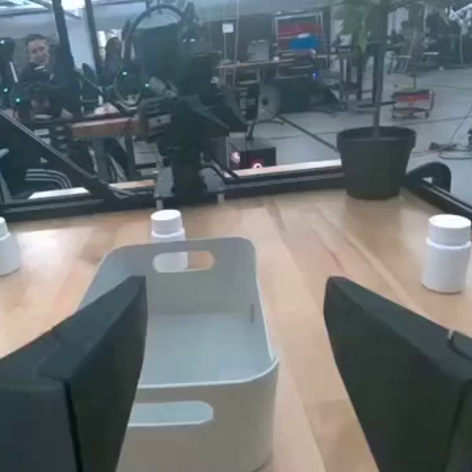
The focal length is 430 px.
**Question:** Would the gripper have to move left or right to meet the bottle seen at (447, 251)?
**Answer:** right

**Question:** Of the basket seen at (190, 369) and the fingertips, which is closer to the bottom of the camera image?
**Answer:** The basket seen at (190, 369)

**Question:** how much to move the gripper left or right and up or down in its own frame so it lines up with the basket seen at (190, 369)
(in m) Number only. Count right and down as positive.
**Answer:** -0.018, 0.178

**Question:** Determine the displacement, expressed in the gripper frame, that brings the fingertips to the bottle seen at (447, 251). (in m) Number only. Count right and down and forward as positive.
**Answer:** 0.229, 0.102, 0.279

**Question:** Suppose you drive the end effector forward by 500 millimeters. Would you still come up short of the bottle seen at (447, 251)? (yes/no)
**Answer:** No

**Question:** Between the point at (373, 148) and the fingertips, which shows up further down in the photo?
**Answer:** The fingertips

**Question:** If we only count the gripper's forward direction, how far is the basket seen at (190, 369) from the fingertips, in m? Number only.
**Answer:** 0.202

